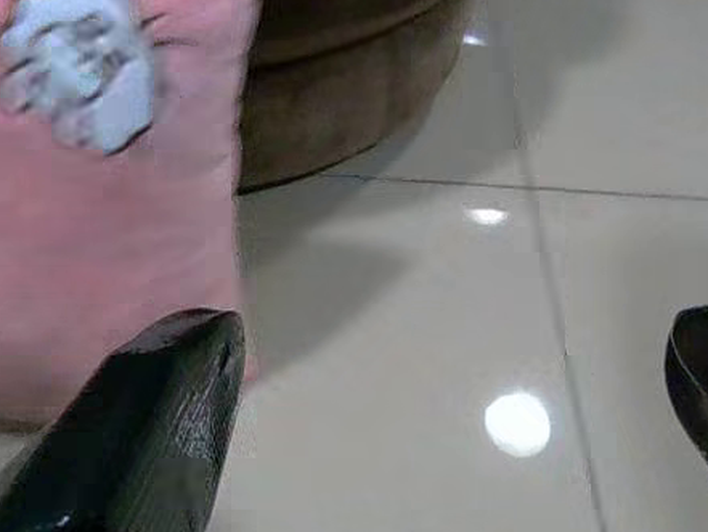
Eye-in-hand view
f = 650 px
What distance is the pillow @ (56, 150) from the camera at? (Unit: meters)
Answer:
0.354
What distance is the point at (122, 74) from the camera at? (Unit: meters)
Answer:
0.343
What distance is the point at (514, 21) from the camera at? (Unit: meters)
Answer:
0.910
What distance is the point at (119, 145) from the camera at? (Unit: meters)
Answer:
0.362
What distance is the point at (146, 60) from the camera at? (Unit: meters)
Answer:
0.344
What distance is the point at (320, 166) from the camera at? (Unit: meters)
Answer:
0.698
